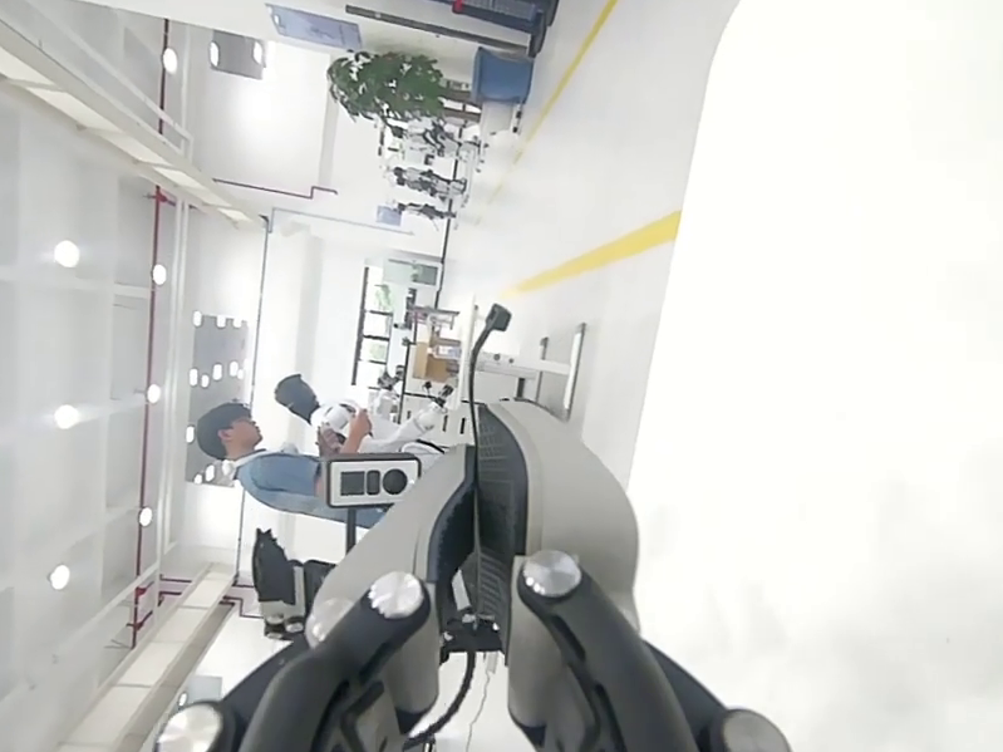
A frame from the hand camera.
- How long is the green plant, as best you can tell? [centimetres]
= 110
